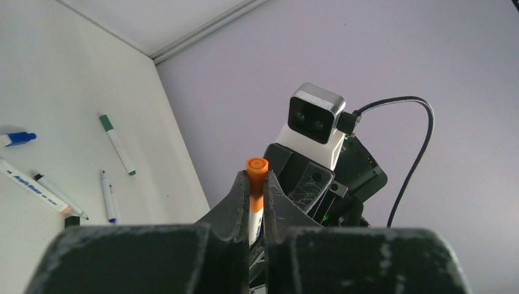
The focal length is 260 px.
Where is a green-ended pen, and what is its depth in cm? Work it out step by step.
Location: (107, 125)
Endpoints: (102, 115), (133, 174)
Size in the image = √((133 - 102)² + (174 - 115)²) = 67 px
Real size ≈ 12.2 cm
Depth = focal length · real size / size in the image = 260 · 12.2 / 67 = 47.3 cm
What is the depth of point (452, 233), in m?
0.666
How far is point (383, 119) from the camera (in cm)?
71.2
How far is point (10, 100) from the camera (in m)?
0.340
